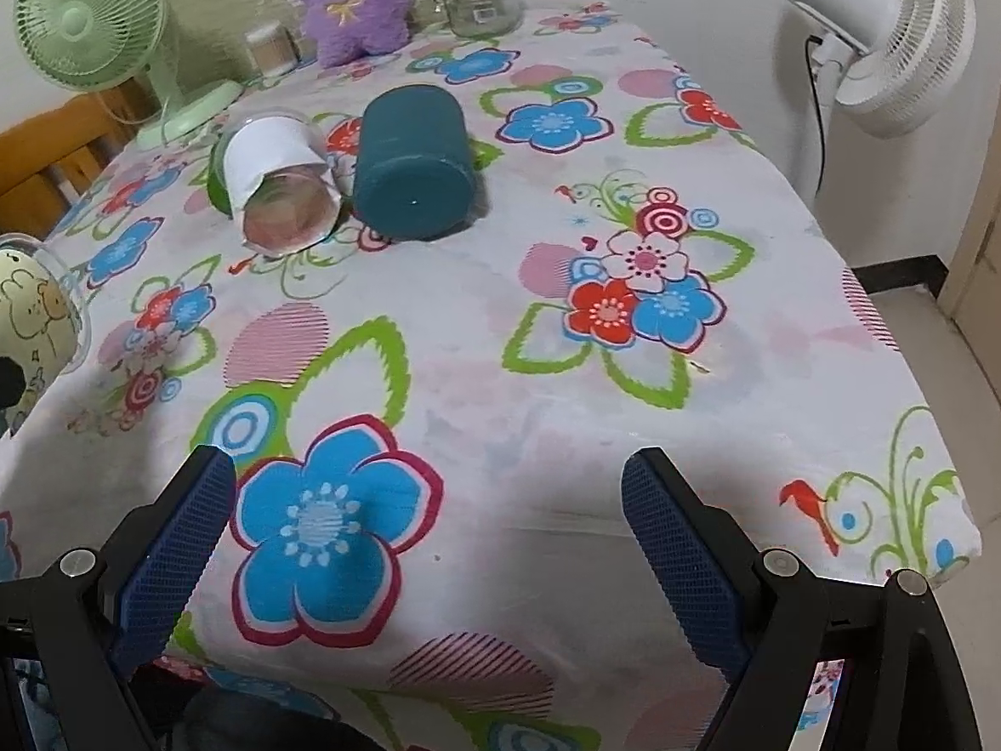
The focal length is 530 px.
With a horizontal ruler's zero at the left edge of the photo, which has the smaller reading, the dark teal cylinder located at (415,167) or the green fan located at (93,21)?
A. the green fan B. the dark teal cylinder

A

In a left-right flipped copy of this picture, which side would the dark teal cylinder located at (415,167) be on relative to the green fan located at (93,21), right or left?
A. right B. left

B

Would a camera move just long enough to touch the dark teal cylinder located at (415,167) be too short to touch the green fan located at (93,21)?
A. yes B. no

A

Starting at the camera, which would the arm touch after the longer straight move, the dark teal cylinder located at (415,167) or the green fan located at (93,21)?
A. the dark teal cylinder B. the green fan

B

With y measured upward from the image's bottom edge, which of the green fan located at (93,21) or the dark teal cylinder located at (415,167) comes first when sorting by y ascending?
A. the green fan B. the dark teal cylinder

B

